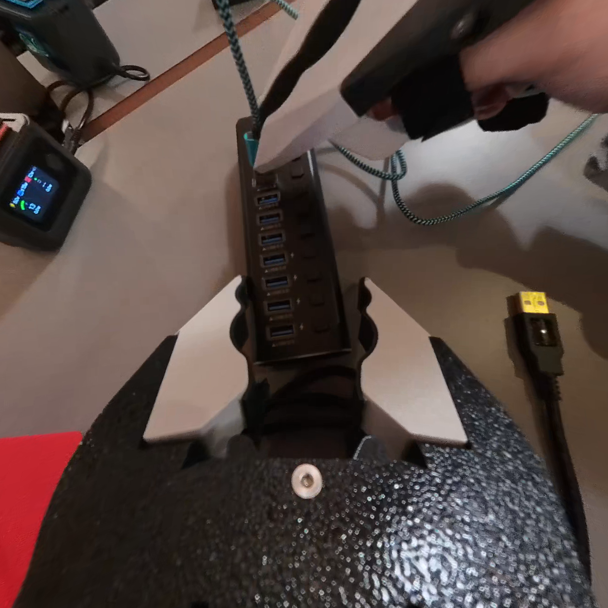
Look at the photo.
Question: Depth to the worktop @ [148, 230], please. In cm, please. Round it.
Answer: 19

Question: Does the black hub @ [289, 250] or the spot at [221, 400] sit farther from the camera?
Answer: black hub @ [289, 250]

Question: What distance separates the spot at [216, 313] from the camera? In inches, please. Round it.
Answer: 4

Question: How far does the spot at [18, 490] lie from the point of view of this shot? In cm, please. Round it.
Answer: 10

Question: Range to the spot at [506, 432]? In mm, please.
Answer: 62

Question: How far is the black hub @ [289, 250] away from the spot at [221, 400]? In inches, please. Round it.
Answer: 4

